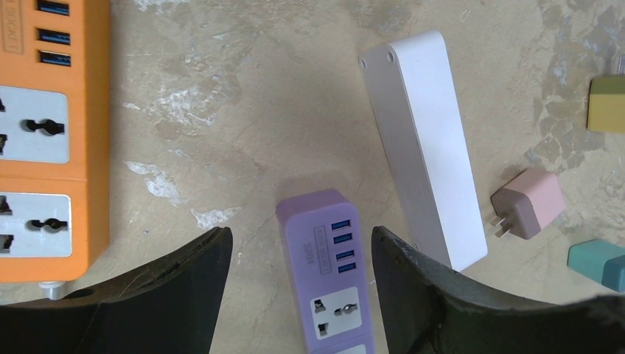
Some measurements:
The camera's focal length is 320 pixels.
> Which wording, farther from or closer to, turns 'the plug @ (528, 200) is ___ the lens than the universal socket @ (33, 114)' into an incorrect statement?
Closer to
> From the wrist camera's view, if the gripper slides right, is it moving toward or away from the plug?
Toward
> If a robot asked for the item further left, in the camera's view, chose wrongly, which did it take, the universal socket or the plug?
The plug
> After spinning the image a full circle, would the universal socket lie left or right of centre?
Left
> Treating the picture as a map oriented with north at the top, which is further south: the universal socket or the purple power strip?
The purple power strip
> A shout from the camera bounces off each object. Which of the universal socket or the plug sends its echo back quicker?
The universal socket
